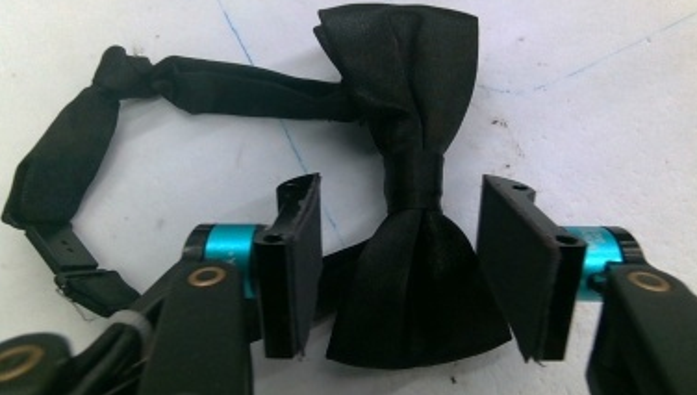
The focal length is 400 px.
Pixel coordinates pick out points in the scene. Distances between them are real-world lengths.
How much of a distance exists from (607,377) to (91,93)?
0.462 ft

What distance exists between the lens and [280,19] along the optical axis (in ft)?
0.451

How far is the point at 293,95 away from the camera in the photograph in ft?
0.389

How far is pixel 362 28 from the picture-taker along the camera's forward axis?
106mm

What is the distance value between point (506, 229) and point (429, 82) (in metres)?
0.047

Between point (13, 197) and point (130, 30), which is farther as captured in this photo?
point (130, 30)

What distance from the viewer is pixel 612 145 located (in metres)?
0.122

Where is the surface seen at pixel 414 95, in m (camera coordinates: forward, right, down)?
(0.106, 0.018, -0.027)

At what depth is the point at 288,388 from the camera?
106 millimetres

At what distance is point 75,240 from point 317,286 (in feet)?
0.241

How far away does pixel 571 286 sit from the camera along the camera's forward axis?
6.5cm

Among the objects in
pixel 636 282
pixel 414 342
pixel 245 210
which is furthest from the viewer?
pixel 245 210

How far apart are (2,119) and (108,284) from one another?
0.069 meters

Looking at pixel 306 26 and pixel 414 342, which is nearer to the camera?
pixel 414 342

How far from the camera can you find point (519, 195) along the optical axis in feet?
0.272

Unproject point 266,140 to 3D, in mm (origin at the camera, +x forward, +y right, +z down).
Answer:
(125, -25, -18)

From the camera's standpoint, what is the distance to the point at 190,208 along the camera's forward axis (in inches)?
4.73

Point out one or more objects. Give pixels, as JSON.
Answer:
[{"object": "black satin bow tie", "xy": [405, 67]}]
